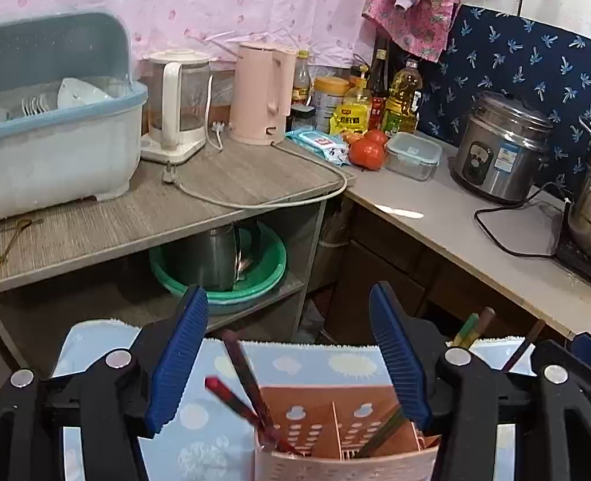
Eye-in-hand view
What's the 3D distance the point at <192, 179> to the point at <371, 450>? No need to be exact.
Answer:
About 560 mm
Does the point at <145, 271> or the point at <371, 450> sit farther from the camera?
Answer:
The point at <145, 271>
Of the point at <211, 436> and the point at <192, 179>, which has the smaller depth?
Answer:
The point at <211, 436>
Please verify whether the lens is less than 710 mm from the point at <48, 178>.
Answer:
Yes
Determine the distance from the point at <145, 271> to the point at <48, 178>. No need to be exact.
Answer:
About 486 mm
Camera distance of the point at <216, 43>? No need to be exact.
Answer:
About 768 mm
what is distance of the point at <142, 173> to the camera
No need to be exact.
Answer:
About 649 mm
